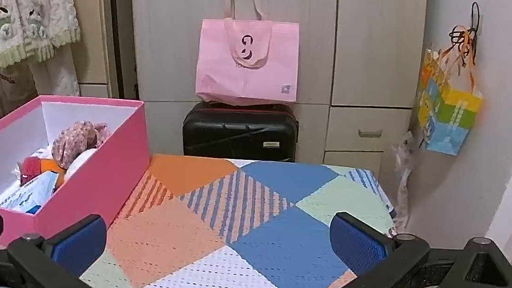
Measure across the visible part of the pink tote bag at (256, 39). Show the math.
Actual size ≈ 31.2 cm
Edges: (200, 36), (298, 42)
Size in the image = √((298 − 200)² + (42 − 36)²) = 98 px
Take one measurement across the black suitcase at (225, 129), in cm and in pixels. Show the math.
Actual size ≈ 35.3 cm
Edges: (182, 128), (297, 133)
Size in the image = √((297 − 182)² + (133 − 128)²) = 115 px
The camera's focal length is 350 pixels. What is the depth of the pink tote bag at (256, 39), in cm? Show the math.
Depth = focal length × actual size ÷ size in the image = 350 × 31.2 ÷ 98 = 111.4 cm
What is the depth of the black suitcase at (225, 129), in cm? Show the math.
Depth = focal length × actual size ÷ size in the image = 350 × 35.3 ÷ 115 = 107.4 cm
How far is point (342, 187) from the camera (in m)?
0.504
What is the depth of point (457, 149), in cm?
80.0
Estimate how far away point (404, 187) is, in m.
1.148
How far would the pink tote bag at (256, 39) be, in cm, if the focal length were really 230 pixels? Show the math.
Depth = focal length × actual size ÷ size in the image = 230 × 31.2 ÷ 98 = 73.2 cm
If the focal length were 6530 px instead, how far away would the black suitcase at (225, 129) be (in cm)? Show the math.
Depth = focal length × actual size ÷ size in the image = 6530 × 35.3 ÷ 115 = 2004.4 cm
